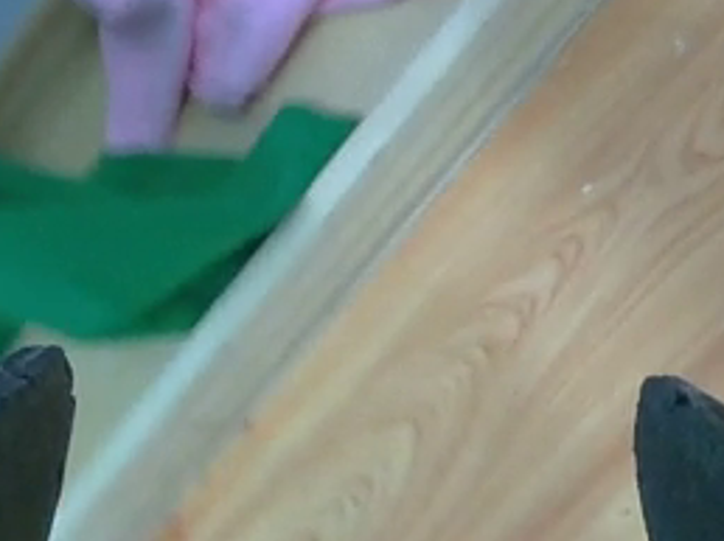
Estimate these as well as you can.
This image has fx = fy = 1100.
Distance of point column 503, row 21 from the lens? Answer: 414 mm or so.
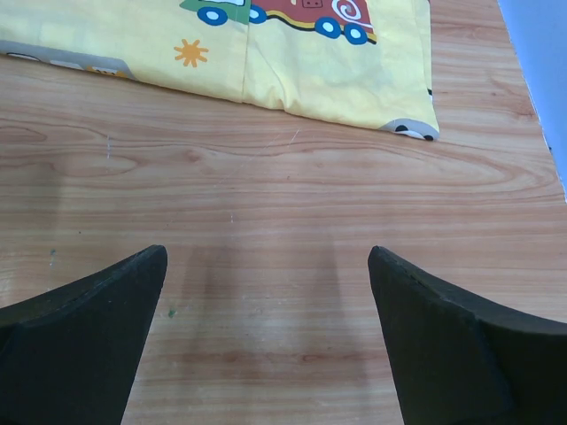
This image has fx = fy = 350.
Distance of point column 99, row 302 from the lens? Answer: 95 mm or so.
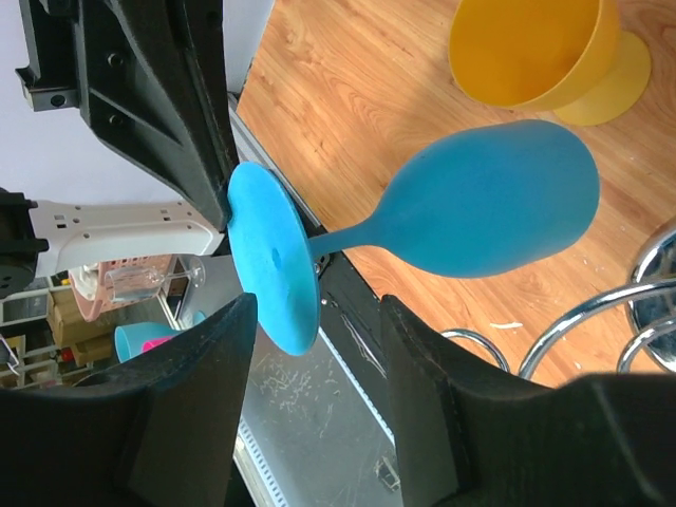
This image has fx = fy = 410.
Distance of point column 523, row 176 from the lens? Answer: 184 mm or so.
